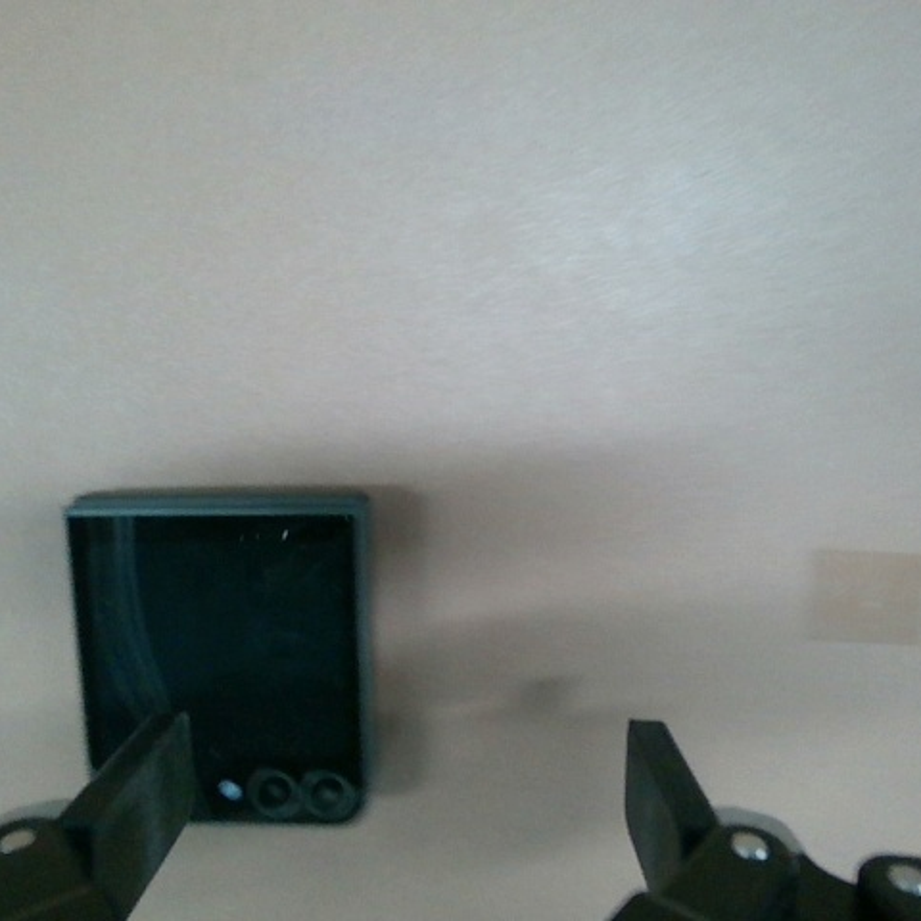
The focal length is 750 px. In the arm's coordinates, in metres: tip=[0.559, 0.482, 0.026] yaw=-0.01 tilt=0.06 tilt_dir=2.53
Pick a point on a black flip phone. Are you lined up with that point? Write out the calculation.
Black flip phone: at (219, 655)
Going straight down, the gripper lands at: (427, 680)
Offset right in the picture ≈ -0.047 m
Offset up in the picture ≈ 0.014 m
Picture right, in the arm's axes = (cos(yaw), sin(yaw)) = (cos(-0.01), sin(-0.01)) = (1.000, -0.010)
Picture up, in the arm's axes = (-sin(yaw), cos(yaw)) = (0.010, 1.000)
Move = offset right × picture right + offset up × picture up = -0.047 × (1.000, -0.010) + 0.014 × (0.010, 1.000) = (-0.047, 0.014) m
New position = tip + move = (0.559, 0.482) + (-0.047, 0.014) = (0.512, 0.496) m
Length of the move = √((-0.047)² + 0.014²) = 0.049 m
Lined up (within 0.02 m)? 0.049 ≥ 0.02, so no
